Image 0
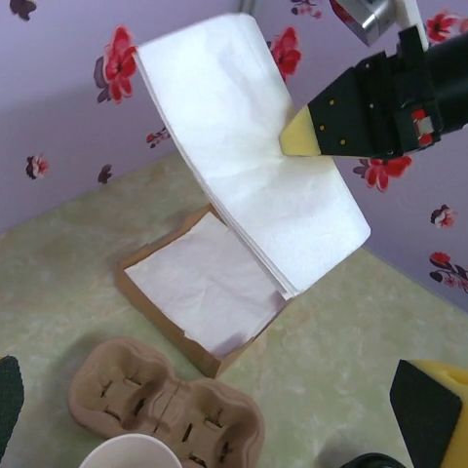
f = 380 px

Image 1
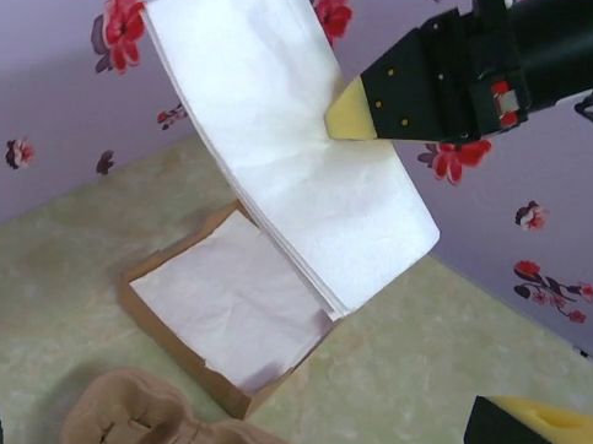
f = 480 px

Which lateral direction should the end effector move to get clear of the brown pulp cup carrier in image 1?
right
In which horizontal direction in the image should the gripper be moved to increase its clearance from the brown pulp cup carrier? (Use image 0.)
right
